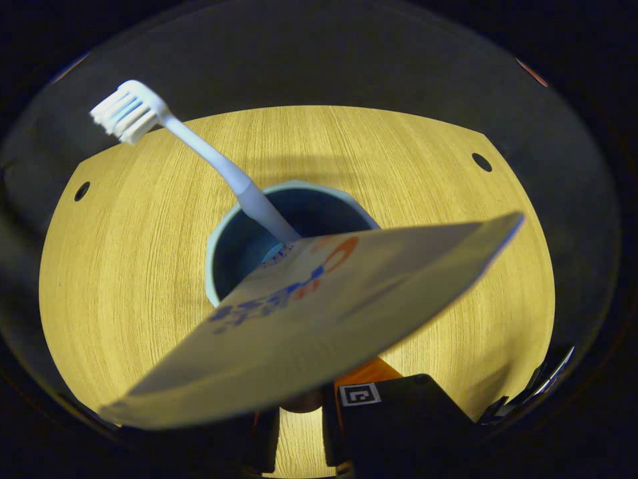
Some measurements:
Prompt: Work out which of the spot at pixel x=464, y=193 and the spot at pixel x=149, y=305 is closer to the camera.
(A) the spot at pixel x=149, y=305
(B) the spot at pixel x=464, y=193
Response: A

Prompt: how much farther is the spot at pixel x=397, y=132 compared to the spot at pixel x=328, y=172
(A) 0.05 m
(B) 0.08 m
Response: A

Prompt: Of the spot at pixel x=456, y=150 and the spot at pixel x=171, y=163, which sits deeper in the scene?
(A) the spot at pixel x=171, y=163
(B) the spot at pixel x=456, y=150
Response: B

Prompt: Give the depth of the spot at pixel x=223, y=140 relative to the camera.
(A) 0.33 m
(B) 0.18 m
Response: A

